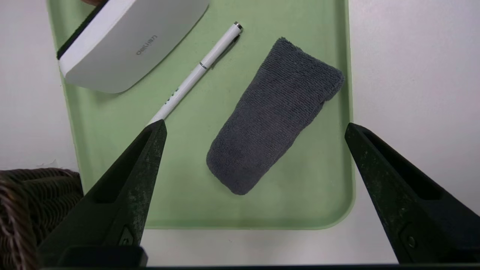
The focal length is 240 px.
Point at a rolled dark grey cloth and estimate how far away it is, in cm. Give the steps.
Pixel: (273, 112)
Opposite edges: (229, 189), (313, 57)
Span in the image = sqrt((313 - 229)**2 + (189 - 57)**2) = 156 px
True span ~ 11.6 cm
Distance = focal length * true span / span in the image = 240 * 11.6 / 156 = 17.8 cm
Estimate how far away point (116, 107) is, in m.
0.245
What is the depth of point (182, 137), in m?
0.236
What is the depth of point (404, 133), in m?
0.198
